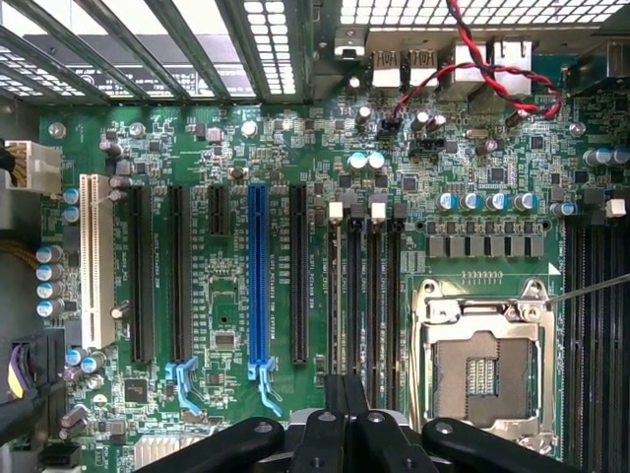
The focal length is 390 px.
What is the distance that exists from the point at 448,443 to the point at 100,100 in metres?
0.210

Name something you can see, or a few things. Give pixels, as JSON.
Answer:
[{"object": "red-black wire", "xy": [483, 68]}]

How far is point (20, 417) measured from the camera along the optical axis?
14.7 cm

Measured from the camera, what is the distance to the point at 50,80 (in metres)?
0.170

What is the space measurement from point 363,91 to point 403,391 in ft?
0.518

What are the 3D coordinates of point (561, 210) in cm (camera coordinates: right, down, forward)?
(12.6, -1.6, 19.5)

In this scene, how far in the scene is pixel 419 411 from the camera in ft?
0.661

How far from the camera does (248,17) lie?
0.394ft

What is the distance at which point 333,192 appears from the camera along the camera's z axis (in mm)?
202

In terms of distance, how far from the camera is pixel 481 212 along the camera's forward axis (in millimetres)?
202

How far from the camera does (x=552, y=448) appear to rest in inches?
7.98

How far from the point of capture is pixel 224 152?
0.202 m

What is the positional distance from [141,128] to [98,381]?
0.135 m

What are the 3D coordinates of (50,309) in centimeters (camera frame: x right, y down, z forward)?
(-13.4, 3.5, 19.4)

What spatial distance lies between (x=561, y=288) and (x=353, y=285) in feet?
0.361
